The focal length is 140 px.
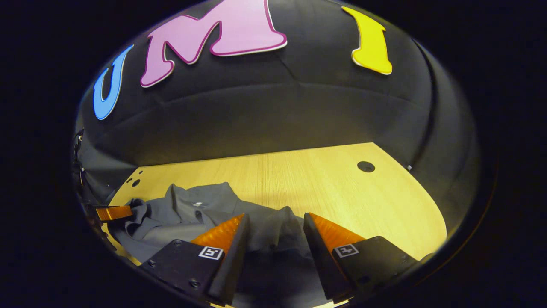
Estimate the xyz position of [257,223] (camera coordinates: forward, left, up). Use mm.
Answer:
(212, 29, -131)

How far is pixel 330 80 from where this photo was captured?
0.258 m

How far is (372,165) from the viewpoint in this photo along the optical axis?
1.108 ft

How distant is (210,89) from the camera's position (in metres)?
0.252

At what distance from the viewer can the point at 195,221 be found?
225 mm

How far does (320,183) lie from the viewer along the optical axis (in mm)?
315

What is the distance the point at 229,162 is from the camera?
432mm

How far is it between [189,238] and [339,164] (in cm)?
43.0

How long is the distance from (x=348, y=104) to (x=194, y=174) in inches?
20.49

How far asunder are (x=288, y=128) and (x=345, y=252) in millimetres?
352

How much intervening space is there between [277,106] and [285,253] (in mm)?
339

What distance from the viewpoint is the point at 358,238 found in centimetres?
7.5

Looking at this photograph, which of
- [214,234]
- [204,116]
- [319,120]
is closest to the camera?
[214,234]

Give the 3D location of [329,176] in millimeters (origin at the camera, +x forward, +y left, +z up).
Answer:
(330, -143, -55)

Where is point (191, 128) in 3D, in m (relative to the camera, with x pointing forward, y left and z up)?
(0.331, 0.233, 0.092)

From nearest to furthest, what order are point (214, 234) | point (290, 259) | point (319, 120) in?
point (214, 234)
point (290, 259)
point (319, 120)

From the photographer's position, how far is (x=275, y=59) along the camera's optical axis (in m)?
0.215

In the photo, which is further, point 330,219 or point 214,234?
point 330,219

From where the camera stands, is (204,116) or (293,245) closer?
(293,245)

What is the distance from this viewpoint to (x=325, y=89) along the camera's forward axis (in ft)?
0.913

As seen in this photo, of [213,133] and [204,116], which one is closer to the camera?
[204,116]

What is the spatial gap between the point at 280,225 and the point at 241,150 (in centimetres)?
29.2

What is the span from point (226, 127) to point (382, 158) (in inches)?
19.89
